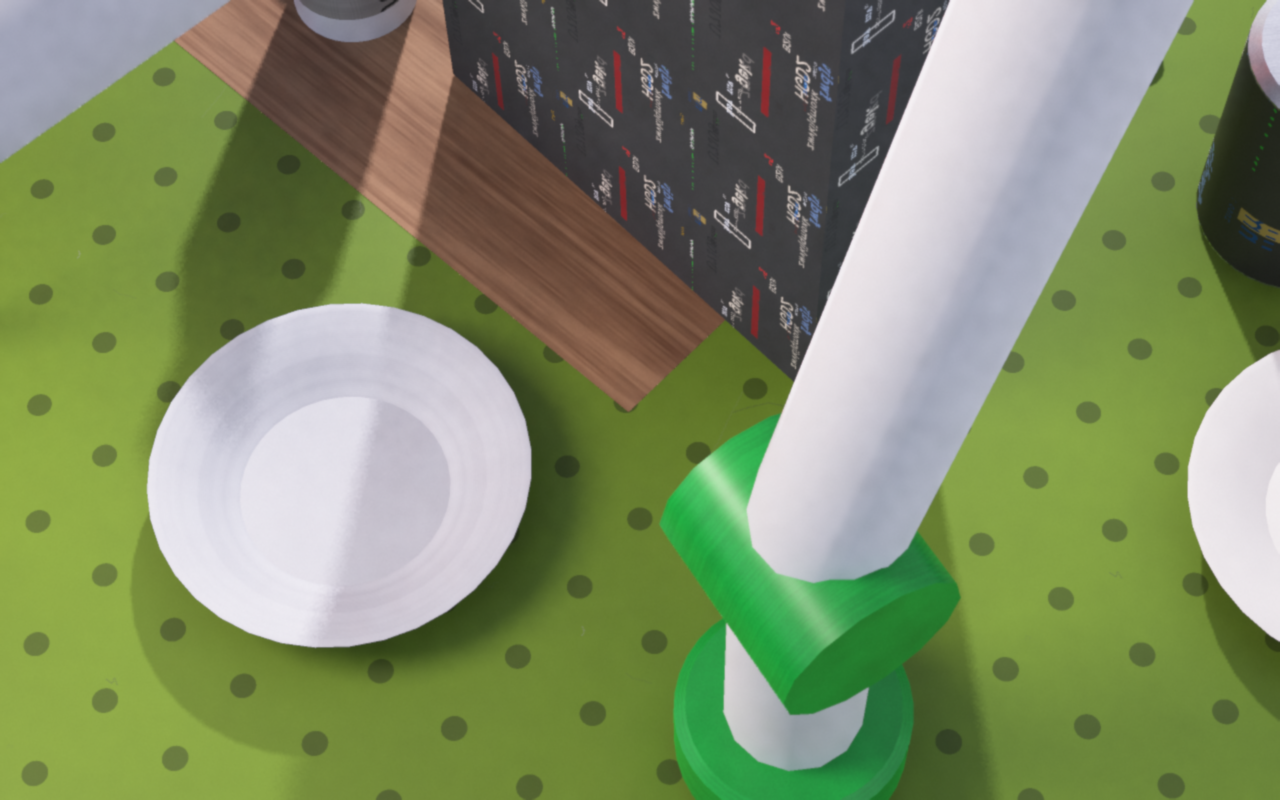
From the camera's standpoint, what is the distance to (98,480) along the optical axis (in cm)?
91.1

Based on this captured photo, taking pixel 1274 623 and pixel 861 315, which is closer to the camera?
pixel 861 315

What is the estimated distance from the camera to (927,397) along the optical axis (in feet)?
2.02

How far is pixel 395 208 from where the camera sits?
0.97 meters

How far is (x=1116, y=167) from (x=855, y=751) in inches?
11.27

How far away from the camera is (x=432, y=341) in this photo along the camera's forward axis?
91.6cm

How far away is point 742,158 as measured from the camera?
83.1 centimetres

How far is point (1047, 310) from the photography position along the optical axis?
3.079ft

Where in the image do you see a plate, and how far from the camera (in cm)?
(339, 475), 90.6 cm

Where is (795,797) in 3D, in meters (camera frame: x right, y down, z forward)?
(0.052, 0.133, 0.811)

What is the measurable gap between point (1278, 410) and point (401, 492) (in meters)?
0.33

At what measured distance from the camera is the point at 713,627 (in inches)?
33.21

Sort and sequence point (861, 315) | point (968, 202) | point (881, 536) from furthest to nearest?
point (881, 536), point (861, 315), point (968, 202)

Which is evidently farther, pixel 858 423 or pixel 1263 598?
pixel 1263 598

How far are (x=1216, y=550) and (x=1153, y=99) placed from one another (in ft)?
0.69

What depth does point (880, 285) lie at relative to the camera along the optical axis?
59.3cm

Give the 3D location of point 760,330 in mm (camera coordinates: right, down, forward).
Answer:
(46, -26, 917)

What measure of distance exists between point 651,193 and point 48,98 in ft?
1.73
